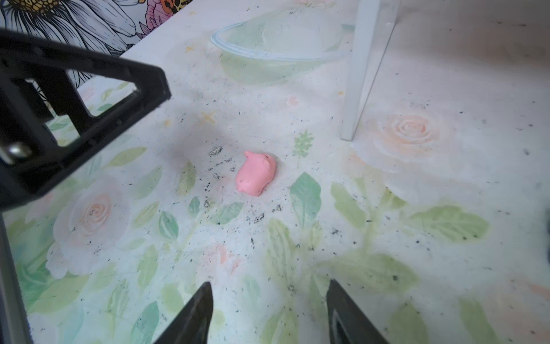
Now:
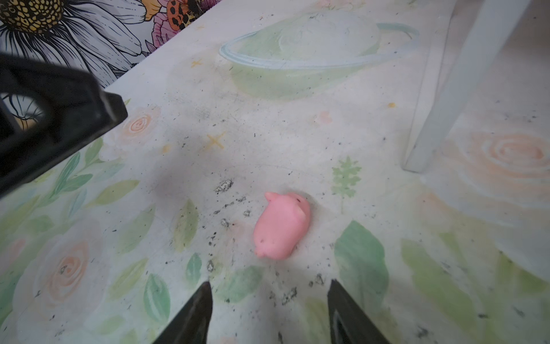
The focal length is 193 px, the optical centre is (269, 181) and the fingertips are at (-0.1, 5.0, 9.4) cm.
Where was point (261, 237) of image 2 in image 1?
[241, 179]
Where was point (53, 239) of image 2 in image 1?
[78, 192]
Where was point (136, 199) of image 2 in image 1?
[146, 162]
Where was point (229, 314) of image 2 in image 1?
[219, 231]
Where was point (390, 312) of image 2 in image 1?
[318, 222]
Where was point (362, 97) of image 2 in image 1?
[322, 85]
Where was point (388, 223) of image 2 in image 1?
[325, 173]
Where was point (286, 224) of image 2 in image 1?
[257, 171]
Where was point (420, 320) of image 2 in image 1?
[335, 225]
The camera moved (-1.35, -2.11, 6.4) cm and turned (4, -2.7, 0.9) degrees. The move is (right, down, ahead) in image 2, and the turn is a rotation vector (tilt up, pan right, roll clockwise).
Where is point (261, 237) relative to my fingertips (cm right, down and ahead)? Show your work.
Same point in image 1: (241, 179)
Lens distortion: small, but non-square pixels can throw off triangulation
Depth ≈ 12.1 cm
Right of the camera ≈ -0.5 cm
Down from the camera ≈ 3.3 cm
From the fingertips = (right, down, depth) - fingertips = (-0.5, 3.3, 12.1) - (-0.1, 5.0, 9.4) = (-0.4, -1.7, 2.7) cm
Between the fingers? no
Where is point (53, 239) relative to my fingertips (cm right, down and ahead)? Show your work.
Same point in image 1: (78, 192)
Lens distortion: small
With the camera's turn undone = (78, 192) rotated by (-4, 2.7, -0.9) degrees = (94, 208)
Shift in x = 94 - 53 = 41 px
Pixels from centre = 94 - 269 = -175 px
Depth = (focal length × move right - pixels from centre × move ahead) / shift = (193 × (-1.35) - (-175) × 6.4) / 41 = (-260.55 - (-1120)) / 41 = 859.45 / 41 = 21.0 cm
Right of the camera ≈ -23.6 cm
Down from the camera ≈ 5.8 cm
From the fingertips = (right, down, depth) - fingertips = (-23.6, 5.8, 21.0) - (-0.1, 5.0, 9.4) = (-23.5, 0.8, 11.6) cm
Between the fingers? no
